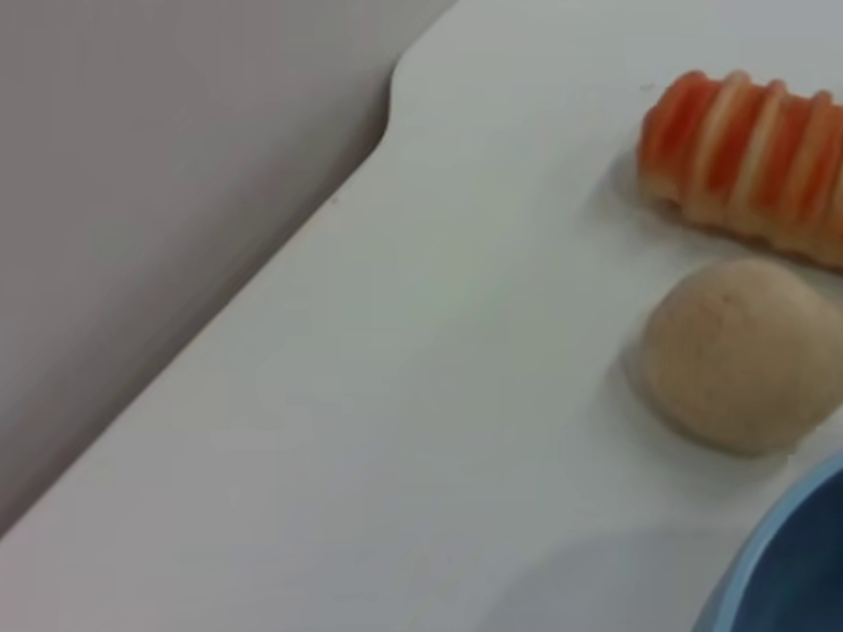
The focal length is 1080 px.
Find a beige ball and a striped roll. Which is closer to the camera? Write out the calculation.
Beige ball: at (750, 351), depth ~ 31.2 cm
Striped roll: at (812, 179), depth ~ 36.2 cm
Depths: 31.2 < 36.2
Answer: beige ball
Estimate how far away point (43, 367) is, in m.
0.36
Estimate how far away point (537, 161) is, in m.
0.43
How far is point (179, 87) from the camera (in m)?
0.36
